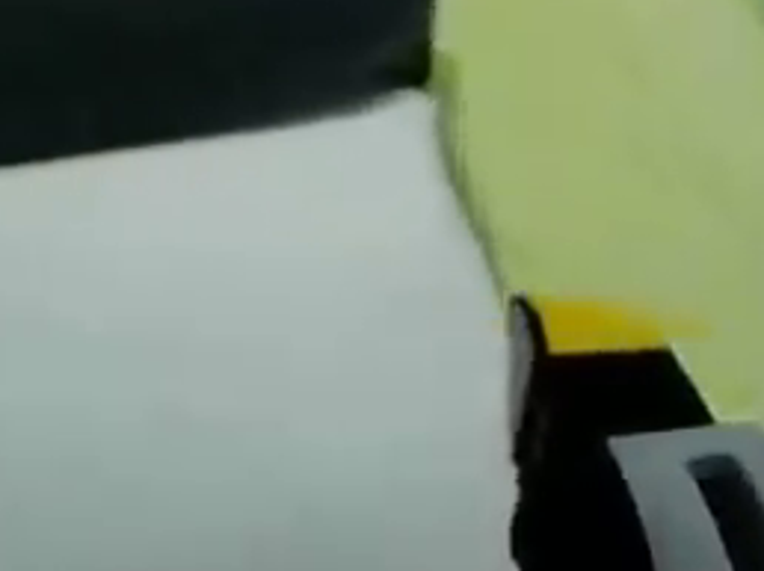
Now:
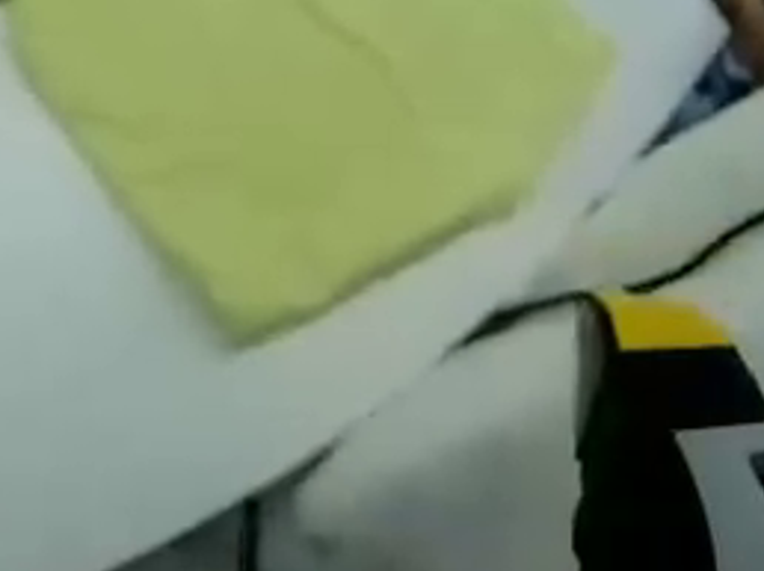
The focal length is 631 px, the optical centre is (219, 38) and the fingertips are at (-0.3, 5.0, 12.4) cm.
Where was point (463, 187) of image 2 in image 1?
out of view
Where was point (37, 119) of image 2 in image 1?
[462, 244]
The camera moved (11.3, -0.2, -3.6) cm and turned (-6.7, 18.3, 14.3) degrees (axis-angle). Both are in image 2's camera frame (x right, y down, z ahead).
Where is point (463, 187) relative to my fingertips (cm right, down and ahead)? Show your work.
In image 1: out of view, so can't triangulate
Estimated depth ~ 31.7 cm
Right of the camera ~ 13.2 cm
Down from the camera ~ 8.1 cm
From the fingertips = (right, down, depth) - fingertips = (13.2, 8.1, 31.7) - (-0.3, 5.0, 12.4) = (13.5, 3.1, 19.3) cm
If I closed now, would that point be between the fingertips? no
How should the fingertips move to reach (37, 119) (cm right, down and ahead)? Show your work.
In image 1: (462, 244)
Lens distortion: too large to triangulate
Estimated depth ~ 27.1 cm
Right of the camera ~ -8.1 cm
Down from the camera ~ 3.6 cm
From the fingertips = (right, down, depth) - fingertips = (-8.1, 3.6, 27.1) - (-0.3, 5.0, 12.4) = (-7.8, -1.4, 14.7) cm
If I closed now, would that point be between the fingertips? no
